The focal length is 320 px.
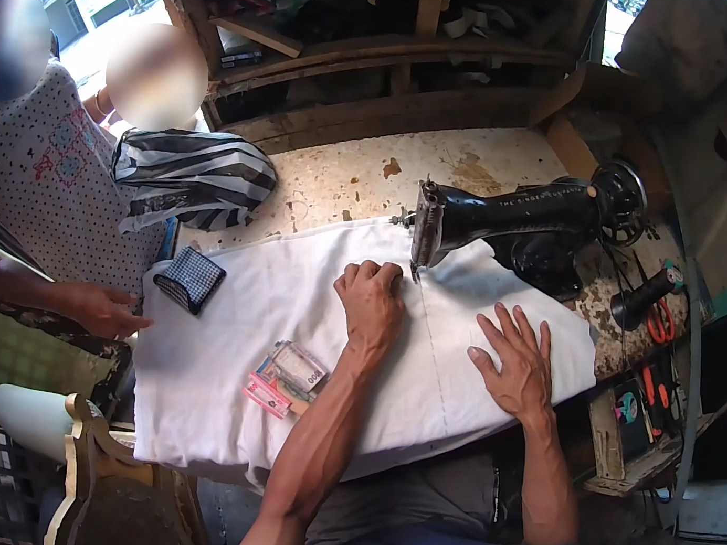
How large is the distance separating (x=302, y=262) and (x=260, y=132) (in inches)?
15.95

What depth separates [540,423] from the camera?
1.103 ft

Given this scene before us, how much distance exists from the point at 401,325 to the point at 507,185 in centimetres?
36.6

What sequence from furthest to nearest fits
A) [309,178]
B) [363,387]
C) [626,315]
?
[309,178] > [626,315] > [363,387]

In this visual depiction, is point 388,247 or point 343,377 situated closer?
point 343,377

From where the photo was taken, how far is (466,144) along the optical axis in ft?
2.067

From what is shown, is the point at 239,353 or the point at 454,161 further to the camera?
the point at 454,161

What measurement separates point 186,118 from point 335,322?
0.469 m

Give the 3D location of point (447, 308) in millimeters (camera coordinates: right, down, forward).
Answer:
(124, 54, 468)

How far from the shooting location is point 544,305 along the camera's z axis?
1.474ft

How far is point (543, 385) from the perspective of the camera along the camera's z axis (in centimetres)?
36.6

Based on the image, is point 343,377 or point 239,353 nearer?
point 343,377

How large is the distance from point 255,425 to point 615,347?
1.907 feet

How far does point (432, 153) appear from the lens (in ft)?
2.022

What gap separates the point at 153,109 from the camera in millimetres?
472

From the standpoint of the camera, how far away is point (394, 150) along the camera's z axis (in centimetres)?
62.3

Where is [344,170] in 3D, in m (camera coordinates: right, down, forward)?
(-0.036, -0.199, 0.607)

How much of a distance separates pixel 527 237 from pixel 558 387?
25.0 cm

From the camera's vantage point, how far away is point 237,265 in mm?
518

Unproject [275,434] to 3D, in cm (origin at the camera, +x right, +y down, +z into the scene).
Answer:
(-12.0, 22.4, 39.2)

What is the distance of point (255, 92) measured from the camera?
60.4cm

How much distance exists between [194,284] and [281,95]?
0.485 metres

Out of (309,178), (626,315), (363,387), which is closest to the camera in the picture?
(363,387)
